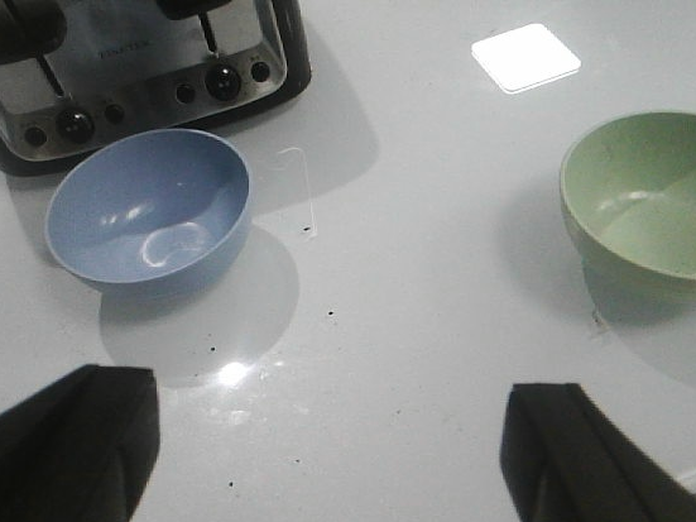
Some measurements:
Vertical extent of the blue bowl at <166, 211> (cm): 5.9
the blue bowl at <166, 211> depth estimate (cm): 46.0
